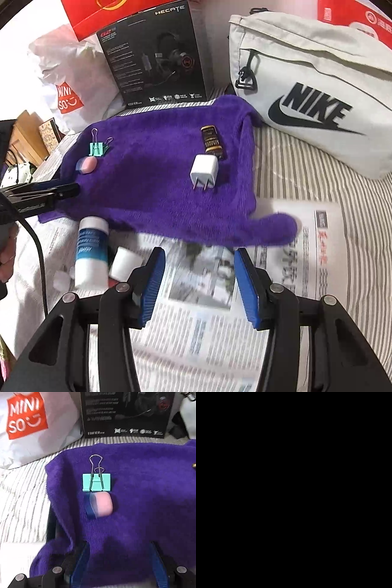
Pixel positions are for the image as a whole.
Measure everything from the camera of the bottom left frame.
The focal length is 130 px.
Q1. So how far is the mint binder clip at (97, 482) from the purple towel at (154, 498)?
(A) 48 mm
(B) 88 mm
A1. B

Q2. How far does point (44, 548) sit from point (66, 479)?
(A) 107 mm
(B) 162 mm
A2. A

Q3. Along the viewing direction, how far away is the purple towel at (154, 498)?
(A) 118 mm
(B) 292 mm
(C) 186 mm
A3. C

Q4. depth check: point (68, 583) vs the mint binder clip at (97, 482), which is farther
(A) the mint binder clip at (97, 482)
(B) point (68, 583)
A4. A

Q5. Give me the direct distance from point (53, 543) to point (68, 583).
(A) 138 mm
(B) 70 mm
A5. B

